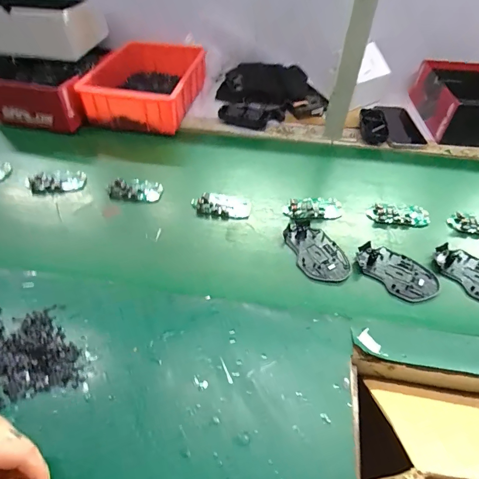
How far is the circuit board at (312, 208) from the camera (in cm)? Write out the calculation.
Endpoints: (283, 208), (342, 209)
Physical size ≈ 10.0 cm
Size in pixels = √((342 - 283)² + (209 - 208)²) = 59 px
Focal length ≈ 340 px
Distance = focal length · physical size / size in pixels = 340 · 10.0 / 59 = 57.6 cm
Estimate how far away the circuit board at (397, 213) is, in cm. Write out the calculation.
Endpoints: (365, 213), (429, 218)
Physical size ≈ 10.8 cm
Size in pixels = √((429 - 365)² + (218 - 213)²) = 64 px
Distance = focal length · physical size / size in pixels = 340 · 10.8 / 64 = 57.4 cm
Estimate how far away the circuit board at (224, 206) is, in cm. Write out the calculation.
Endpoints: (191, 202), (250, 210)
Physical size ≈ 10.2 cm
Size in pixels = √((250 - 191)² + (210 - 202)²) = 60 px
Distance = focal length · physical size / size in pixels = 340 · 10.2 / 60 = 57.8 cm
